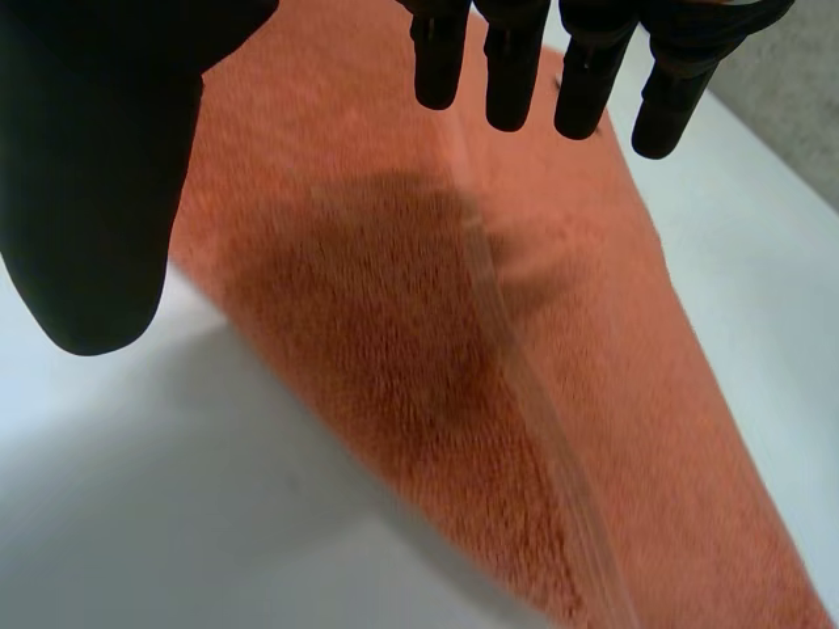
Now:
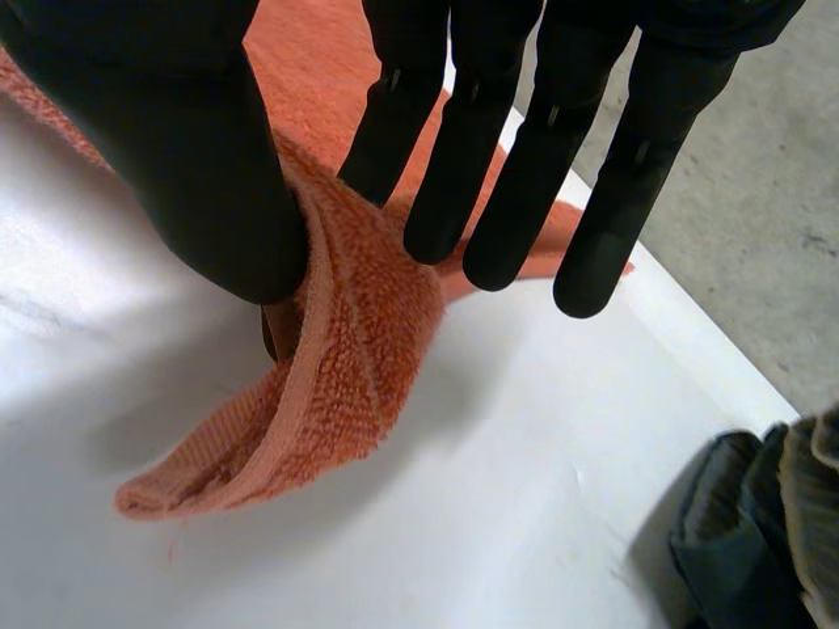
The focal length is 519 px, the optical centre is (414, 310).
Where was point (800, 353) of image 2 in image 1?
out of view
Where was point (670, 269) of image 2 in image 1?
out of view
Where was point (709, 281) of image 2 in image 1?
out of view
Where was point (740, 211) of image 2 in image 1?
out of view
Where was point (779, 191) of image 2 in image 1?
out of view
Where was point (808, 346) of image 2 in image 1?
out of view
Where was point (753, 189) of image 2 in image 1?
out of view
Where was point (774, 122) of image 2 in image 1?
out of view
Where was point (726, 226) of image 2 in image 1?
out of view
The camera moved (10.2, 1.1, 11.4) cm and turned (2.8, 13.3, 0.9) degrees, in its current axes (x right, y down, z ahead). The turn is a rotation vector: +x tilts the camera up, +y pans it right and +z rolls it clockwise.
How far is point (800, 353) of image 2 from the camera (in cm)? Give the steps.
Match in image 1: out of view, so can't triangulate
Depth by eye ≈ 48.4 cm
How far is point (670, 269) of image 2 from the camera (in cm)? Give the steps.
Match in image 1: out of view, so can't triangulate
Depth by eye ≈ 51.8 cm
